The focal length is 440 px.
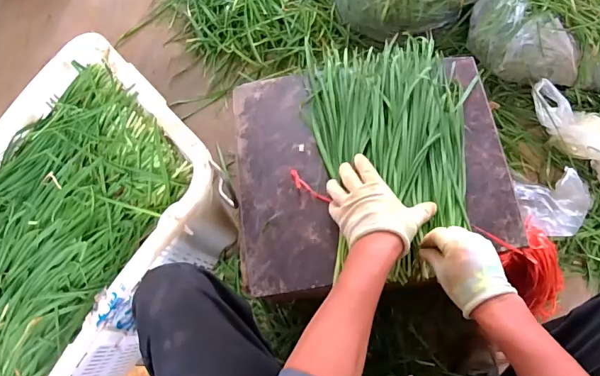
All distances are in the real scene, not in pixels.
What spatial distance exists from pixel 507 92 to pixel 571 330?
0.689 metres

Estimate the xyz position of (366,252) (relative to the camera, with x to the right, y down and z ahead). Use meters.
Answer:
(0.077, 0.076, 0.504)

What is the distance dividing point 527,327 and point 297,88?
1.746 ft

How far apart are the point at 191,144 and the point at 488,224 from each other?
46.9 centimetres

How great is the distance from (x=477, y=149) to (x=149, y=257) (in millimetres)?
542

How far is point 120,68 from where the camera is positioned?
725 millimetres

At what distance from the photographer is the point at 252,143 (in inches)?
28.58

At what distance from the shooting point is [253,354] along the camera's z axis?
499mm

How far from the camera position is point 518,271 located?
628mm

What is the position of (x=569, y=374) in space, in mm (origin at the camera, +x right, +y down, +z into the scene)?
(273, 200, 362)

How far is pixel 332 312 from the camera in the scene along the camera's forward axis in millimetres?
450

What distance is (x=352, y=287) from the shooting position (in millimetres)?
467

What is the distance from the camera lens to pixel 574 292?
31.56 inches

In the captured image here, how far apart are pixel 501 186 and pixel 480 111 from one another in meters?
0.140

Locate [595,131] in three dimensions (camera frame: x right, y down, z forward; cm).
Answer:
(65.5, -14.0, 81.1)

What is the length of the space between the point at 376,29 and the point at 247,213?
0.591m

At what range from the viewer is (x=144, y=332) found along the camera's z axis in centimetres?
46.2

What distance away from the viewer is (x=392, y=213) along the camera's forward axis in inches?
21.34
